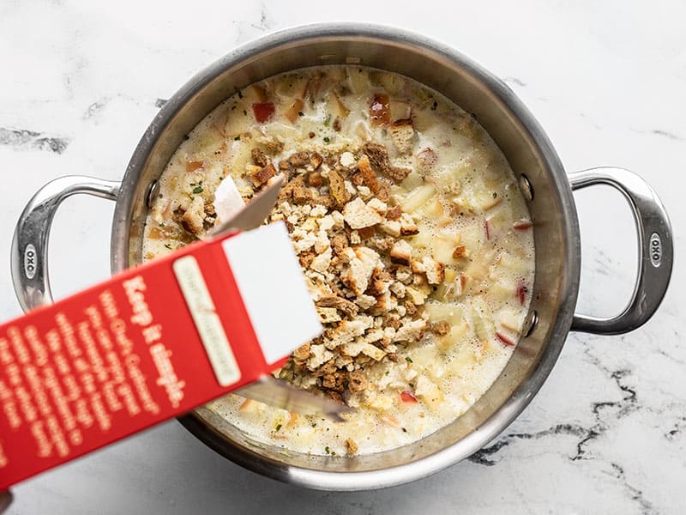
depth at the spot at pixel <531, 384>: 636 millimetres
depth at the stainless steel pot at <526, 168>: 672 millimetres
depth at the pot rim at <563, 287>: 640 millimetres
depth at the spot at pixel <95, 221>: 700 millimetres
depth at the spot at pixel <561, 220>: 637 millimetres
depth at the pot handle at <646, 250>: 629 millimetres
